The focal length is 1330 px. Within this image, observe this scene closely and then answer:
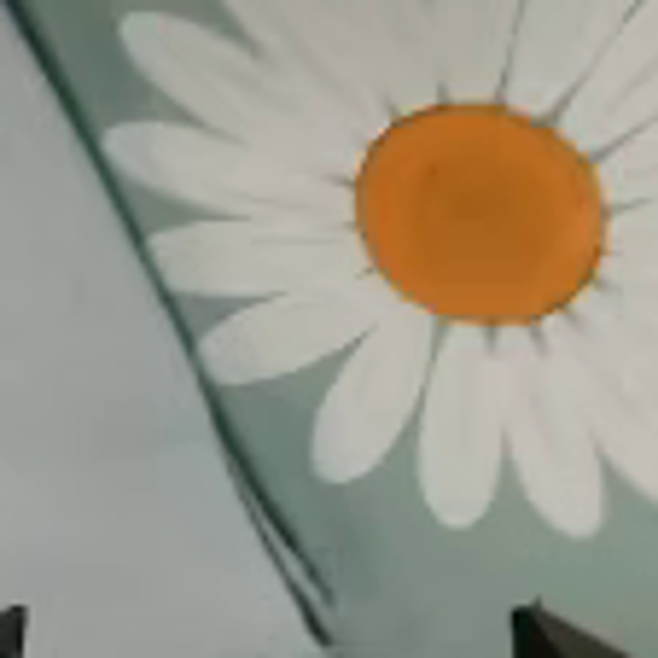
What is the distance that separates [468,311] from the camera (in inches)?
8.59

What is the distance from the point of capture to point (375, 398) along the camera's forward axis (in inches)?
9.16

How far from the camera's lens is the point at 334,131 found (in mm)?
208

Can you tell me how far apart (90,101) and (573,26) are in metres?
0.078

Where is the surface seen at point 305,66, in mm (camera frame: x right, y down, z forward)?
(-4, -40, 204)

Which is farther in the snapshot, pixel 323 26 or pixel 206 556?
pixel 206 556

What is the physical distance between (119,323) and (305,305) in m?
0.036

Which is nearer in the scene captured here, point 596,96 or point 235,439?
point 596,96

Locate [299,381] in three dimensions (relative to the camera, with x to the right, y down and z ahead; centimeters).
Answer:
(-0.5, 0.9, 23.5)

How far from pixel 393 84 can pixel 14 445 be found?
0.111 m

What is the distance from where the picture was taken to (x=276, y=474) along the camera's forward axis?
9.79 inches

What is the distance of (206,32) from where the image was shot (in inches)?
8.09

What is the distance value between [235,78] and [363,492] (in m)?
0.081

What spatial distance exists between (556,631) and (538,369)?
0.050 meters

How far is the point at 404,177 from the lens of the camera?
0.209 meters

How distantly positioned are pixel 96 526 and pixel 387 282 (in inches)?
3.50

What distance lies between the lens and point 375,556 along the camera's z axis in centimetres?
25.2

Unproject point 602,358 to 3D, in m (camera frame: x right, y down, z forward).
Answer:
(0.044, 0.005, 0.216)

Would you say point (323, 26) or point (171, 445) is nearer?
point (323, 26)

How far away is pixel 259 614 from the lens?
0.886 ft

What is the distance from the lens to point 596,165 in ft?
0.655
